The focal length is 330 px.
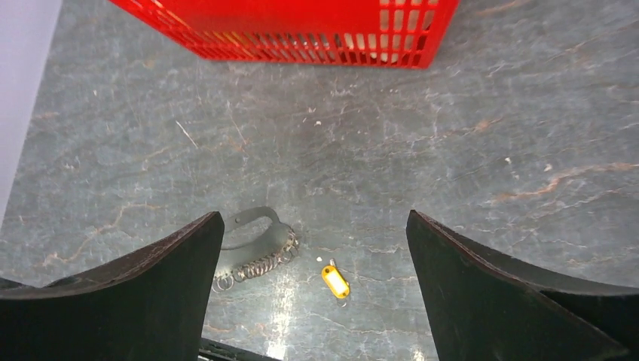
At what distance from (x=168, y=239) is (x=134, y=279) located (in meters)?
0.034

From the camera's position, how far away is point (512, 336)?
0.229ft

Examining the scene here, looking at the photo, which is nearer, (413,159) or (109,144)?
(413,159)

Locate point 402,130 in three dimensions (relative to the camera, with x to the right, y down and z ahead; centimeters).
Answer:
(12.1, -7.3, 46.5)

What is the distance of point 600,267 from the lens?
1.259 ft

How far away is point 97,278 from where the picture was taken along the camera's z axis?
3.04 inches

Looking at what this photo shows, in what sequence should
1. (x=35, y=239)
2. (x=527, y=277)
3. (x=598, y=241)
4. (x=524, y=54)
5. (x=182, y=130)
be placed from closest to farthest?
(x=527, y=277), (x=598, y=241), (x=524, y=54), (x=182, y=130), (x=35, y=239)

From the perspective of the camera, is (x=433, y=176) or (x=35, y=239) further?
(x=35, y=239)

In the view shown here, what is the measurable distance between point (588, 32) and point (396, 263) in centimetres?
39.8

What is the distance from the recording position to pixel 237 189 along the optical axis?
513mm

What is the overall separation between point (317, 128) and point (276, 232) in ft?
0.553

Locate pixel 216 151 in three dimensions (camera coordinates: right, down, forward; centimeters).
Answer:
(-16.7, -4.9, 53.3)

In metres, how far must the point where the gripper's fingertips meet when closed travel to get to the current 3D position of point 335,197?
0.325

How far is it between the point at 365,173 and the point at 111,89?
0.507 metres

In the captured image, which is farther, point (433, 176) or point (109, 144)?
point (109, 144)

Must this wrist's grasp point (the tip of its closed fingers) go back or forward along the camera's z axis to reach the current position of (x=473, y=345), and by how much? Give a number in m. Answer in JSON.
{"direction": "back", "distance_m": 0.062}

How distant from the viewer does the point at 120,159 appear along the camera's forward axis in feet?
1.898

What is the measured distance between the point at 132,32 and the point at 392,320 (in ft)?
2.238

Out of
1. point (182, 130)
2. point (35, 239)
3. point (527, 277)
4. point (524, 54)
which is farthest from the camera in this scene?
point (35, 239)

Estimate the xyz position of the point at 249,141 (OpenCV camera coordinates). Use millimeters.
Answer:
(-111, -65, 521)

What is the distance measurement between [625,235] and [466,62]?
290 millimetres

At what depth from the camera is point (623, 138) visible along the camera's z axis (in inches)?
15.66

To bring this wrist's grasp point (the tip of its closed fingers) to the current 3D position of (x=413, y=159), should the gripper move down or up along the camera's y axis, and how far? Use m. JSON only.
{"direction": "up", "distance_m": 0.049}

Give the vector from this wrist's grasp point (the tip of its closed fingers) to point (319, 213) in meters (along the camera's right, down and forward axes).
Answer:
(0.004, 0.030, 0.326)

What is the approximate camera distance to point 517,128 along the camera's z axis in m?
0.429

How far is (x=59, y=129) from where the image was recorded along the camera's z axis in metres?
0.626

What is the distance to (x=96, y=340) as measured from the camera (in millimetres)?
65
